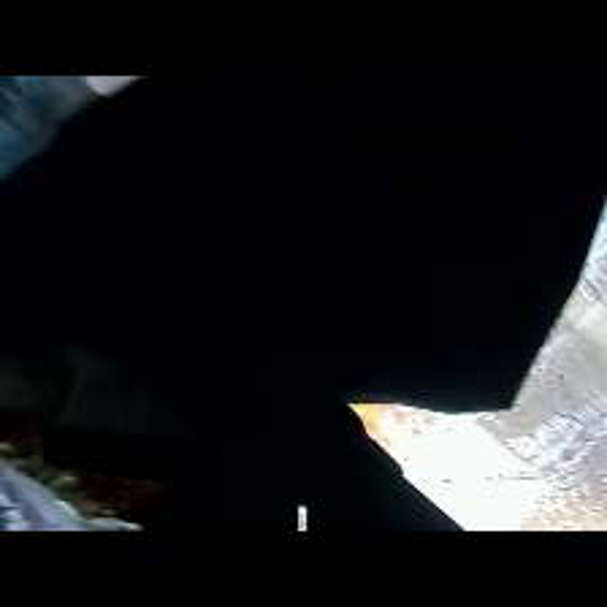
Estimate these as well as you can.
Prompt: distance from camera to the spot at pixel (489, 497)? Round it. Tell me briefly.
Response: 0.35 m from the camera.

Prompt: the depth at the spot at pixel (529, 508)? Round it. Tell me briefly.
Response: I'd say 0.35 m.

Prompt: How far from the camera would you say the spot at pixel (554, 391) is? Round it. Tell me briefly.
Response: Roughly 0.37 m.

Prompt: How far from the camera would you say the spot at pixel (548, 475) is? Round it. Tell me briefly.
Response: That's 0.35 m.

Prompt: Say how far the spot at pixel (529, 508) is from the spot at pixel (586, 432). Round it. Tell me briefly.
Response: That's roughly 0.05 m.

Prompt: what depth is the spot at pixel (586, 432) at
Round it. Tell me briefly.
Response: The camera is 0.36 m from the spot at pixel (586, 432).

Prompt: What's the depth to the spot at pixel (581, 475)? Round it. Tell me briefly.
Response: About 0.35 m from the camera.

